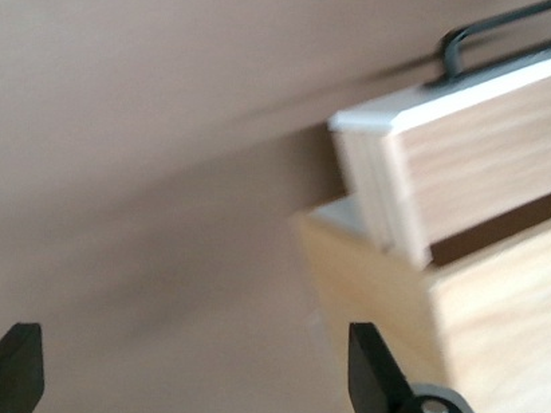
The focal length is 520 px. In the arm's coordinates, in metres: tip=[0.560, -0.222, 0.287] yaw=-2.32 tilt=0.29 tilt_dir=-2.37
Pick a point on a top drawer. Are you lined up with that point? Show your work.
Top drawer: pixel (494, 146)
Spot straight below the gripper: (120, 179)
Offset right in the image ≈ 0.277 m
Offset up in the image ≈ 0.025 m
Image right, in the arm's axes = (cos(yaw), sin(yaw)) = (cos(-2.32), sin(-2.32)) = (-0.681, -0.732)
Image up, in the arm's axes = (-sin(yaw), cos(yaw)) = (0.732, -0.681)
Move = offset right · image right + offset up · image up = 0.277 · (-0.681, -0.732) + 0.025 · (0.732, -0.681) = (-0.170, -0.220) m
Goal = tip + move = (0.560, -0.222) + (-0.170, -0.220) = (0.390, -0.442) m
Length of the move = √((-0.170)² + (-0.220)²) = 0.278 m
Lined up (within 0.02 m)? 0.278 ≥ 0.02, so no
